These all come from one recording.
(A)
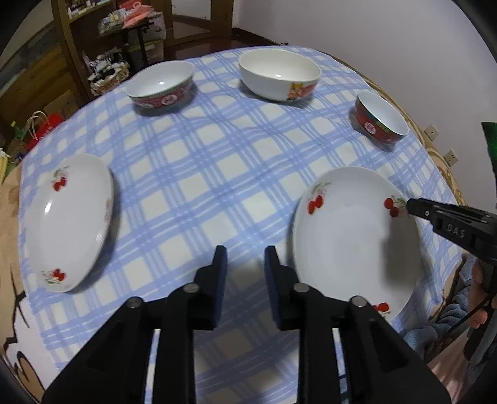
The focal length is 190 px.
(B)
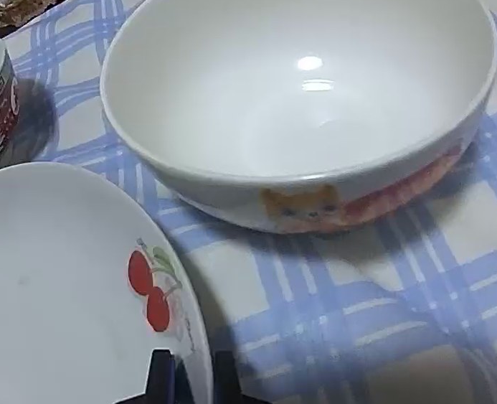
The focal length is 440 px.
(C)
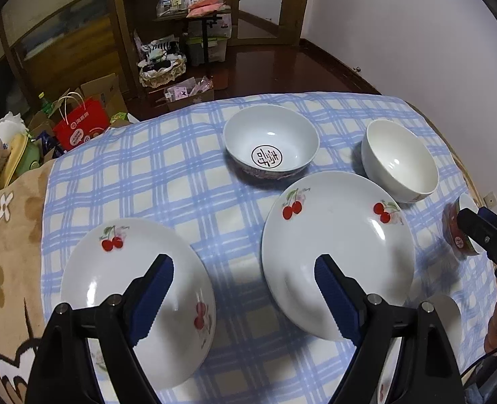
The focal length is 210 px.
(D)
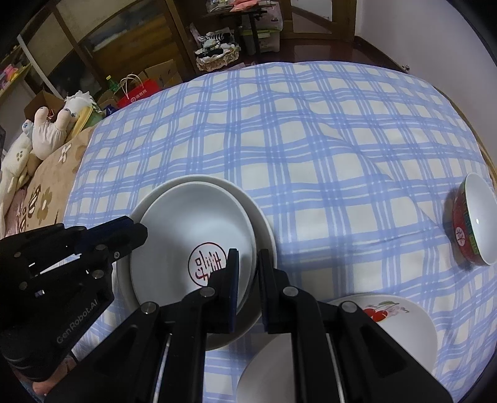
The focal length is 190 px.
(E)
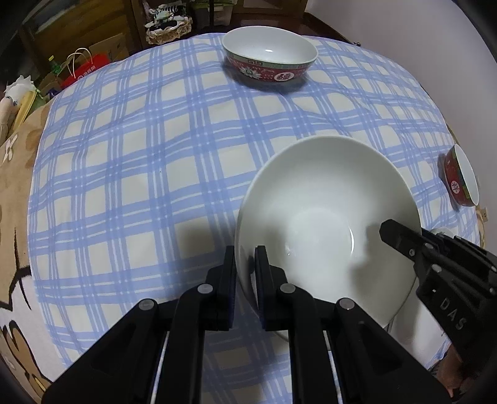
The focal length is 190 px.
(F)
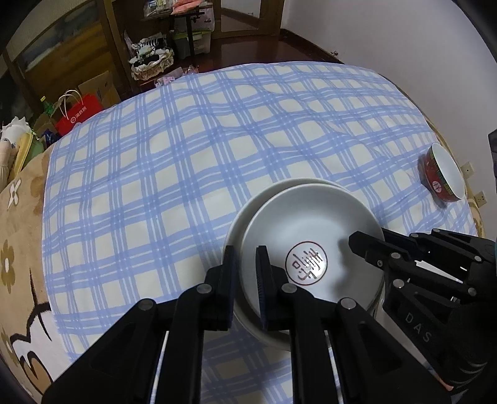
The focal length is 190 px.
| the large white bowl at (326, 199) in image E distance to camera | 15cm. |
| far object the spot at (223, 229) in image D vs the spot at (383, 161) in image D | The spot at (383, 161) in image D. |
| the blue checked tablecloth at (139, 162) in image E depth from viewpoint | 16cm. |
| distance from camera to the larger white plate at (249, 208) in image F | 14cm. |
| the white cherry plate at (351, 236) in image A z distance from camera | 20cm. |
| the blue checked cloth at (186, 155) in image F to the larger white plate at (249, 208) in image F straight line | 13cm. |
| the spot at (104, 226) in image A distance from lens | 17cm. |
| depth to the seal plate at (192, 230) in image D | 16cm. |
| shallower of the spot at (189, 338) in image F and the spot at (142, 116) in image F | The spot at (189, 338) in image F. |
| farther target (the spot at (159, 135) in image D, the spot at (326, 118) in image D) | The spot at (159, 135) in image D. |
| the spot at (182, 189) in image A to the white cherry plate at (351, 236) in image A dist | 20cm. |
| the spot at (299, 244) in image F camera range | 15cm. |
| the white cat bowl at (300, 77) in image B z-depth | 19cm. |
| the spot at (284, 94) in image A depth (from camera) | 24cm. |
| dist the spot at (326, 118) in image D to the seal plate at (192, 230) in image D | 22cm. |
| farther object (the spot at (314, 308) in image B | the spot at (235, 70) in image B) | The spot at (235, 70) in image B. |
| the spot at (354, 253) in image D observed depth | 15cm. |
